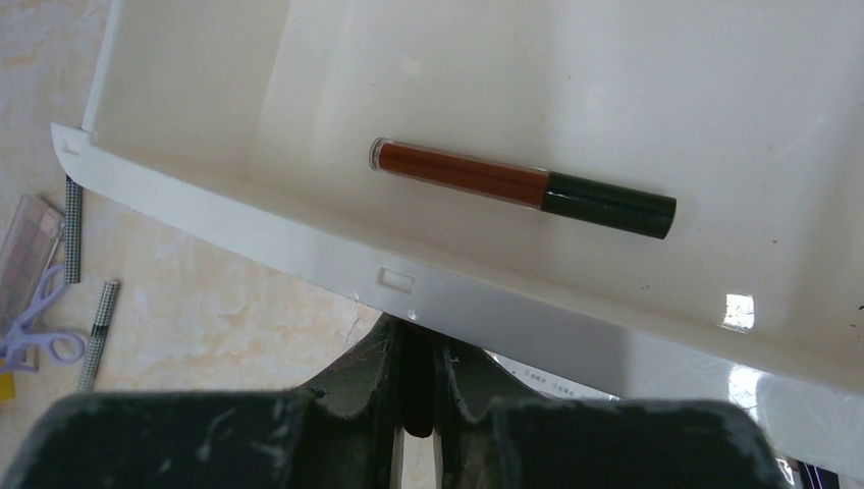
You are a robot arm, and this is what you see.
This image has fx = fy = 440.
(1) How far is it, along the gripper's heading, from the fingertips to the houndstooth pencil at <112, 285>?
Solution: About 11.8 cm
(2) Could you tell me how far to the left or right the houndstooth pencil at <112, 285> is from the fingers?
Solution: Left 24.6 cm
